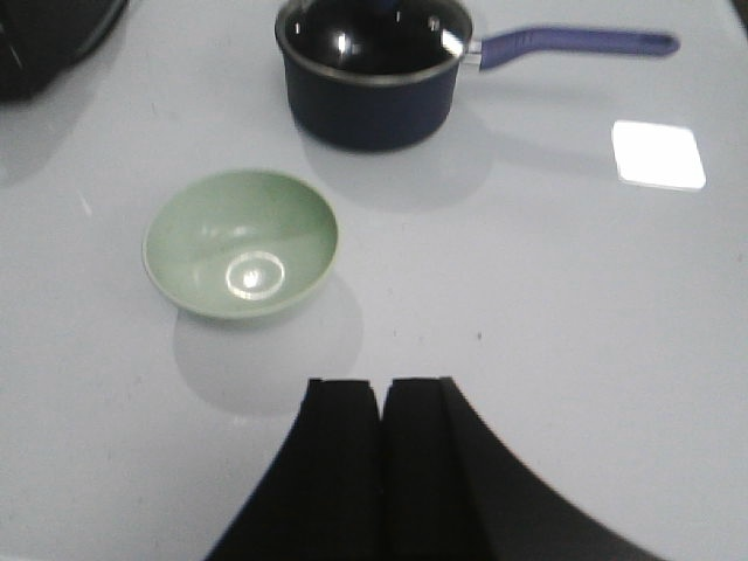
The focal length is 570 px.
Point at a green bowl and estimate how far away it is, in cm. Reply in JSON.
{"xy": [242, 244], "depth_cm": 47.3}
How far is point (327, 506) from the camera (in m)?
0.079
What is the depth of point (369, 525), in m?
0.076
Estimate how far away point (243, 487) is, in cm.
36.3
